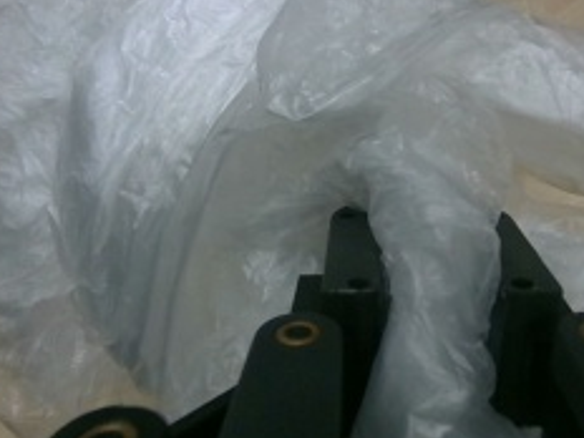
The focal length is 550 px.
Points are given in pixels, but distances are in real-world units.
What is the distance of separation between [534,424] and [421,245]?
0.102ft

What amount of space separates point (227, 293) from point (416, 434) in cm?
6.3

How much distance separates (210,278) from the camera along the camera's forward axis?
12.5 cm

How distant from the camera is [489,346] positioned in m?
0.08

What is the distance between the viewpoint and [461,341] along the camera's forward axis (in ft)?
0.25

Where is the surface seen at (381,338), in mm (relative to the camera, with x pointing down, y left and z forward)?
(18, -13, 80)

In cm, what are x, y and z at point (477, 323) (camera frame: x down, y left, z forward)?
(1.5, -2.7, 7.8)

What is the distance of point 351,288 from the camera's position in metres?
0.08

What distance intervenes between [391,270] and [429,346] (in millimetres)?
14

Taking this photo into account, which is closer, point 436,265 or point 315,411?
point 315,411

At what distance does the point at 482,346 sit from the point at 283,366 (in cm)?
3.0

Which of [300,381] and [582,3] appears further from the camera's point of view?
[582,3]

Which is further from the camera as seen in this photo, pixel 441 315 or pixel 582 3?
pixel 582 3

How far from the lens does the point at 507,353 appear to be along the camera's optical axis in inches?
2.94

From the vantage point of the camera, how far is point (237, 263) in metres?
0.12

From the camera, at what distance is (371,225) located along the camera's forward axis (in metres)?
0.09

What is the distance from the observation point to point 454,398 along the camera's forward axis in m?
0.07

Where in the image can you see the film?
(434, 250)
